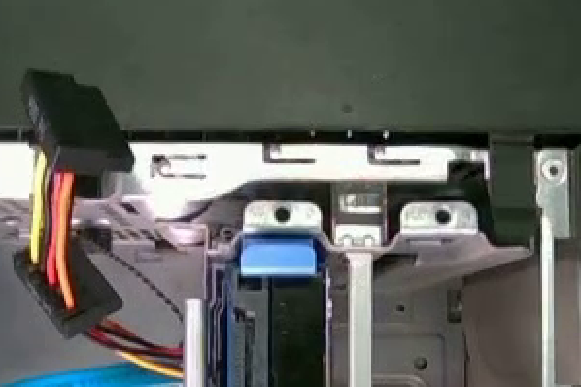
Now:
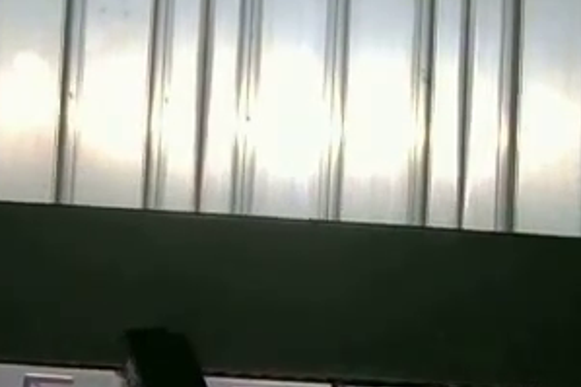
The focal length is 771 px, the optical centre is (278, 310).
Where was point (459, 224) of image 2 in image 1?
hidden
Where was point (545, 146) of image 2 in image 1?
hidden
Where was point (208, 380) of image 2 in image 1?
[128, 136]
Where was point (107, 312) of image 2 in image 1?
[13, 72]
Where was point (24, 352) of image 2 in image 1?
out of view
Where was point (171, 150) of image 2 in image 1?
hidden
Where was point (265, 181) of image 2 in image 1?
hidden
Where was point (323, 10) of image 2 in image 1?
out of view
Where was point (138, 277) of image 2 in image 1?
[45, 33]
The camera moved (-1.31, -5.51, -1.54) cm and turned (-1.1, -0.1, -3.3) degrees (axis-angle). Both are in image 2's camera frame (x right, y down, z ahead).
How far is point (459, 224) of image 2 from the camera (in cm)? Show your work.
In image 1: hidden, so can't triangulate
Depth by eye ≈ 35.4 cm
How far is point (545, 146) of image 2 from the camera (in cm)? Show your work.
In image 1: hidden, so can't triangulate
Depth by eye ≈ 35.5 cm
